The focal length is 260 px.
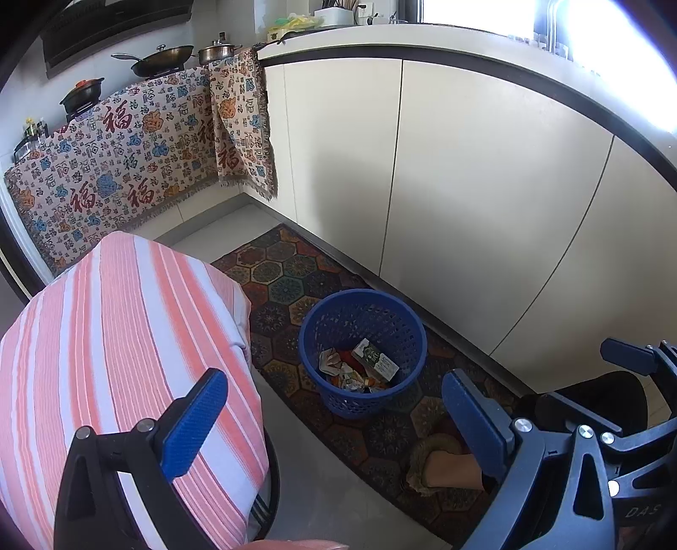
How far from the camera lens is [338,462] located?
0.555 metres

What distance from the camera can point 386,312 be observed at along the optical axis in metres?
0.575

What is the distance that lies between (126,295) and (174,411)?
1.015 ft

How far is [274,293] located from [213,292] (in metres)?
0.603

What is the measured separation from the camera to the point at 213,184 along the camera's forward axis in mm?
1046

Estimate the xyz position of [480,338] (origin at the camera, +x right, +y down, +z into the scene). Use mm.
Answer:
(386, 121, 607)

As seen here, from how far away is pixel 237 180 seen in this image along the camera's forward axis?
102.9 cm

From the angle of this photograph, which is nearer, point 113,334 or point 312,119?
point 113,334

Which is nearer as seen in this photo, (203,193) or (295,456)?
(295,456)

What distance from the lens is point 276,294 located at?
886 millimetres

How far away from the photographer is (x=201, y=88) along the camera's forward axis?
2.290 feet

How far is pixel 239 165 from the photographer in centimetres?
99.4

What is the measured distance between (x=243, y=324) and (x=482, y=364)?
2.159ft

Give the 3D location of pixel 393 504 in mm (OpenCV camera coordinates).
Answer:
(146, 524, 477)

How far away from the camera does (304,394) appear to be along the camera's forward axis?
0.664m

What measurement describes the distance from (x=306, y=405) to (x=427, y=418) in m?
0.329

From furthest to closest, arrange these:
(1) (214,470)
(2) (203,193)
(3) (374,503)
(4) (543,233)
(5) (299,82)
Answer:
1. (2) (203,193)
2. (5) (299,82)
3. (3) (374,503)
4. (4) (543,233)
5. (1) (214,470)

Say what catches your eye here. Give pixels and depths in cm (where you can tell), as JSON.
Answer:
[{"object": "blue mesh trash basket", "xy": [405, 321]}, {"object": "green-and-white carton", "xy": [375, 359], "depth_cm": 65.4}, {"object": "patterned cloth", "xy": [127, 161]}, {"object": "pink striped cloth", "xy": [105, 339]}, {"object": "rug", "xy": [287, 279], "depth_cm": 93.4}]
